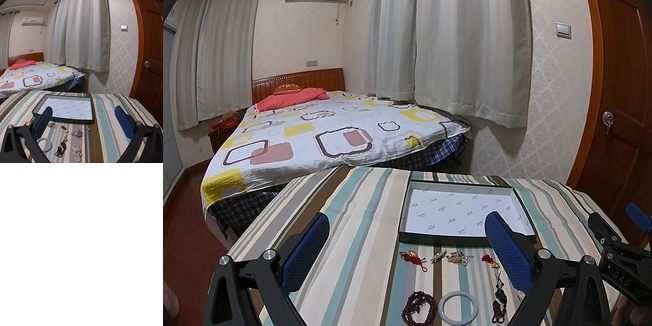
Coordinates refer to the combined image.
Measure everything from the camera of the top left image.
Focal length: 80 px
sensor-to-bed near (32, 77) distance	83 cm.
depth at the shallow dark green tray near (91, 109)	40 cm.
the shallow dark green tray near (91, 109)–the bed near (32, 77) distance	82 cm.
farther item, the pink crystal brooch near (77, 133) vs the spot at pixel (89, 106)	The spot at pixel (89, 106).
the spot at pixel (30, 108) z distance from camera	40 cm.
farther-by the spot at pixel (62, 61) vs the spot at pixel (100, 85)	40 cm.
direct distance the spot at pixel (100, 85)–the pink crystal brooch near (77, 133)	88 cm.
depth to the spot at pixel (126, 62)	75 cm.
